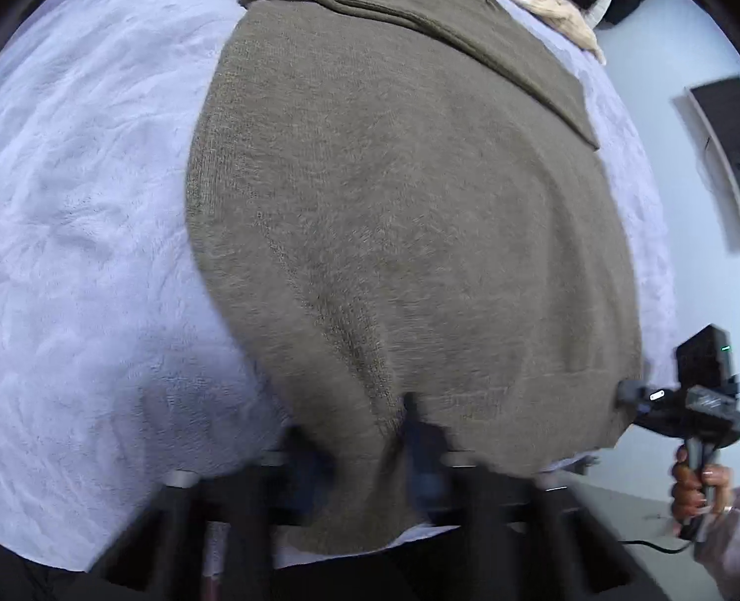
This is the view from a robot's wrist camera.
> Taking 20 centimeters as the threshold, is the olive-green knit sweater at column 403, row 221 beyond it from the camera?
no
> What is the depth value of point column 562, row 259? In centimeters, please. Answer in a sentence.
The distance from the camera to point column 562, row 259 is 19.1 centimeters.
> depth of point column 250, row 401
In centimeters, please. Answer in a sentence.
Point column 250, row 401 appears at a camera distance of 11.4 centimeters.
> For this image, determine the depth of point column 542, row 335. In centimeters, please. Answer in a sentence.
In this image, the depth of point column 542, row 335 is roughly 17.3 centimeters.
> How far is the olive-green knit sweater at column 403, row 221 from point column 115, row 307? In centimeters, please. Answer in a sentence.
distance from the olive-green knit sweater at column 403, row 221 to point column 115, row 307 is roughly 13.5 centimeters
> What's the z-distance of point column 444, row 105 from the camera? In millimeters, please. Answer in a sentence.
Point column 444, row 105 lies at roughly 167 millimeters from the camera.
